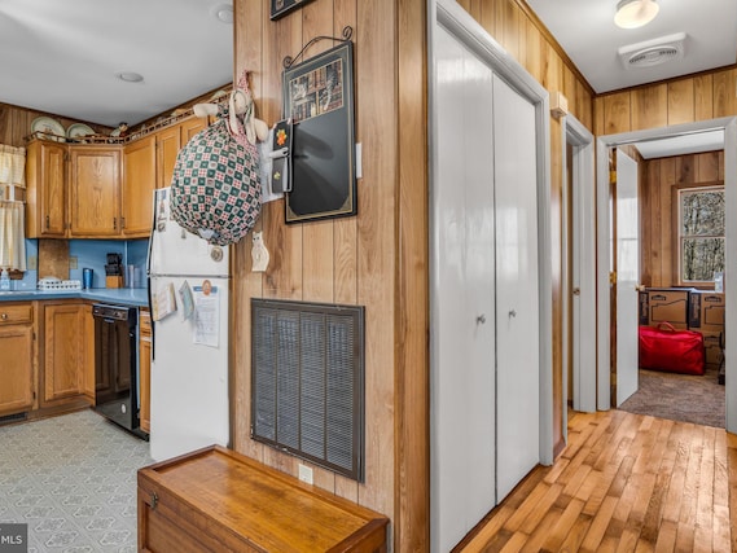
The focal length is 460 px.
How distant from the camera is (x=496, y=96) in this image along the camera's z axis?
2.17 meters

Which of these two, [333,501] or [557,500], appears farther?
[557,500]

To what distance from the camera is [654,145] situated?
529cm

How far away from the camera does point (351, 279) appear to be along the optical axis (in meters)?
1.56

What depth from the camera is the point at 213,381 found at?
6.90 feet

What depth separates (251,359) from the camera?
1.91m

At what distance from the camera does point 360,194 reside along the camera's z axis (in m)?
1.54

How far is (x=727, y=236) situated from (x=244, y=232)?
10.1 ft

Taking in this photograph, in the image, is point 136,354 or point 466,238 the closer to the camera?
point 466,238

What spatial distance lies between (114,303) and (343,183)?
2.48 m

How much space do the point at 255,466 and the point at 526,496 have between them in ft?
4.29

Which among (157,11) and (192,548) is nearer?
(192,548)

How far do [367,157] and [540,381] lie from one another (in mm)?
1709

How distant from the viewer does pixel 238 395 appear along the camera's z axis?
1.99 m

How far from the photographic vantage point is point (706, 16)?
256cm

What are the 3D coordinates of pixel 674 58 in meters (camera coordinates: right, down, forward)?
(1.93, -1.37, 3.00)

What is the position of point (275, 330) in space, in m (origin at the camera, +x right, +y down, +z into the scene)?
(-0.37, 0.21, 1.80)

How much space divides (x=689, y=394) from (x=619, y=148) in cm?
219

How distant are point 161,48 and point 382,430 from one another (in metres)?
2.80

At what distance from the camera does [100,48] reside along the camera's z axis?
2.91 meters

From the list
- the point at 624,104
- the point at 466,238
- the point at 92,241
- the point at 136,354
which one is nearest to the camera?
the point at 466,238

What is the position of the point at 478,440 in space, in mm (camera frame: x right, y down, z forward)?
(455, 683, 1942)

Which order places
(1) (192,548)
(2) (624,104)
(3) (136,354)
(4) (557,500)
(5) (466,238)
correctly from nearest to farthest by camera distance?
1. (1) (192,548)
2. (5) (466,238)
3. (4) (557,500)
4. (3) (136,354)
5. (2) (624,104)
